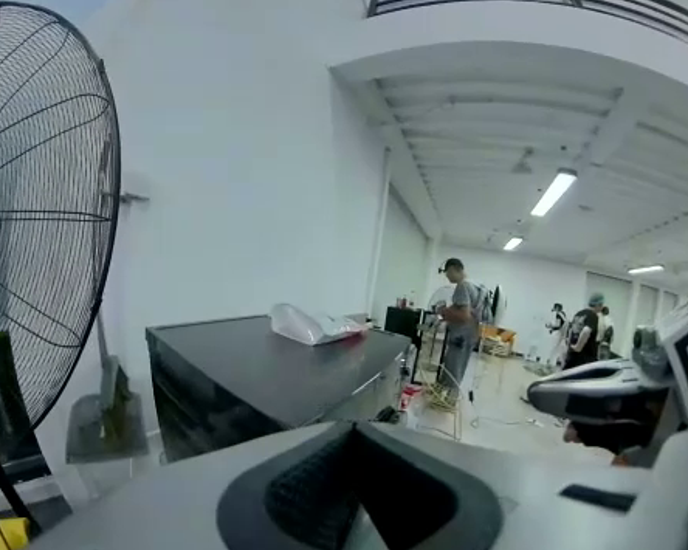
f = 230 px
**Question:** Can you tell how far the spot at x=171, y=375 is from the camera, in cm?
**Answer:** 38.4 centimetres

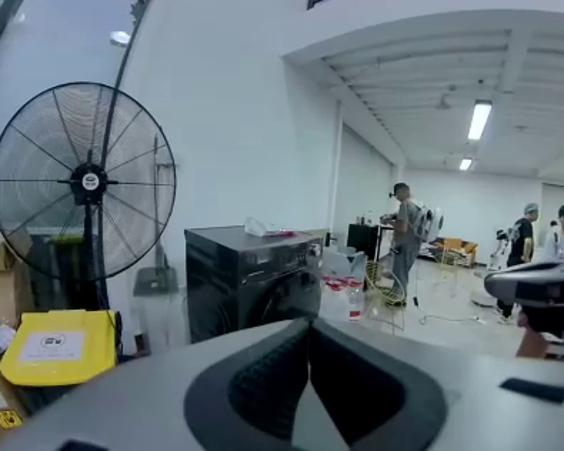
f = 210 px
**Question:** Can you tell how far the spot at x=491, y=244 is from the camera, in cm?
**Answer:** 409.6 centimetres

